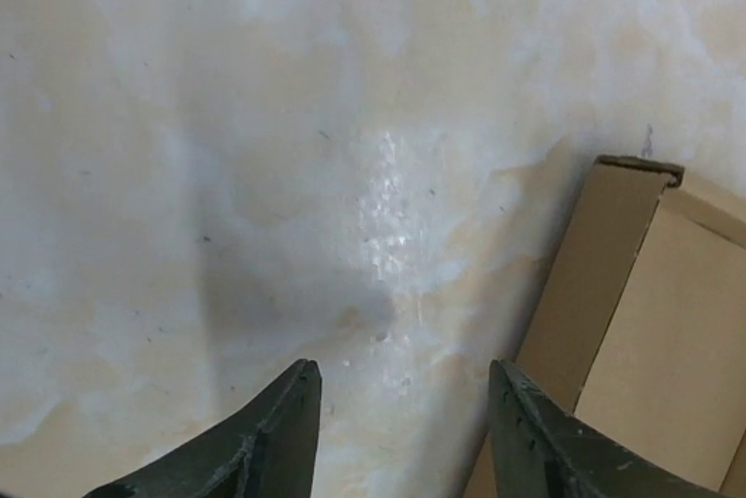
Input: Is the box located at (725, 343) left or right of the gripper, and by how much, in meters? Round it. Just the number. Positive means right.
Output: +0.12
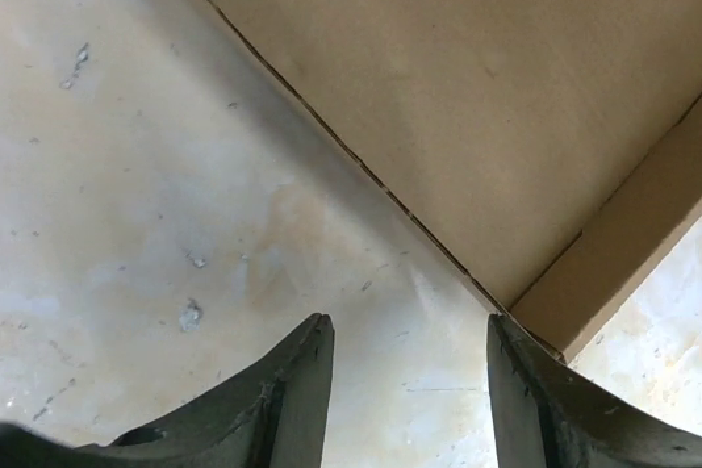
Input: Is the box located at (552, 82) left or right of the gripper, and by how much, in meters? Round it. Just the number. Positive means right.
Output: +0.04
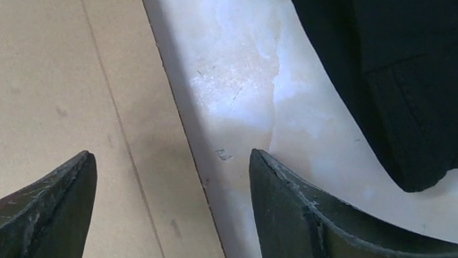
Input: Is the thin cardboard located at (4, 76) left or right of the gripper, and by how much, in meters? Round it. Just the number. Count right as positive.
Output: -0.08
